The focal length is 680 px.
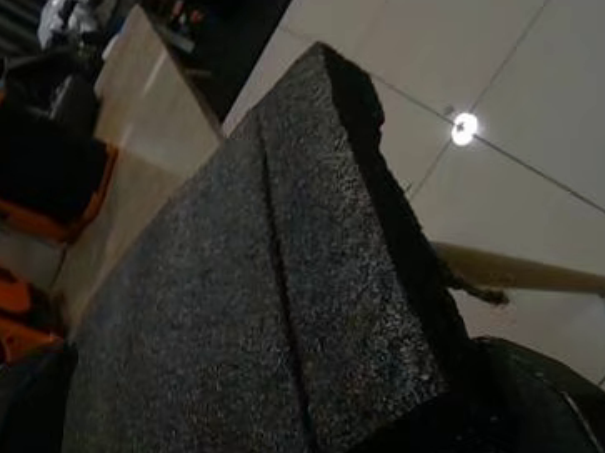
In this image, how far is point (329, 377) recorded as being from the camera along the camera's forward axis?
0.104m

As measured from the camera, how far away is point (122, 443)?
0.150m

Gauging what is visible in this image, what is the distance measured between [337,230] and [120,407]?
3.05 inches

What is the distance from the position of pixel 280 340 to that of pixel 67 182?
1.102 ft

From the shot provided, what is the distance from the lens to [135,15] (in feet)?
1.930

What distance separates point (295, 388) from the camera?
0.356 ft

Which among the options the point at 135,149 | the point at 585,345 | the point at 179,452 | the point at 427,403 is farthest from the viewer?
the point at 585,345

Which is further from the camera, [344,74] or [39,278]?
[39,278]

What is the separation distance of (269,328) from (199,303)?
0.116ft

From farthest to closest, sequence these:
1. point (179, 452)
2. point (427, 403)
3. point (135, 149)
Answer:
point (135, 149) > point (179, 452) > point (427, 403)

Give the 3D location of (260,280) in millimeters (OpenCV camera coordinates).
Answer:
(-9, 11, 138)

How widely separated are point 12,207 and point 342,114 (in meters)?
0.327

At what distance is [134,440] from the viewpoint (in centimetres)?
14.6

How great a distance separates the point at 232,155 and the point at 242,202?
0.088 ft

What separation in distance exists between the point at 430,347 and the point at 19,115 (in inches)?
15.06

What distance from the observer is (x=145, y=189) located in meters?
0.351

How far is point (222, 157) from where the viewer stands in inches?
7.67

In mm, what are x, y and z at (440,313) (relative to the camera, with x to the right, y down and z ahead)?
(20, 13, 102)

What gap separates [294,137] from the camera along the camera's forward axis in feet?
0.529

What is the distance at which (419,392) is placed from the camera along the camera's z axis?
89 mm

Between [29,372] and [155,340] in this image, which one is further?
[155,340]

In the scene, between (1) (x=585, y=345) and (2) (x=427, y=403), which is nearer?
(2) (x=427, y=403)

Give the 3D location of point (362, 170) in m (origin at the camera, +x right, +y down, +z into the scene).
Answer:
(0.011, -0.011, 0.131)
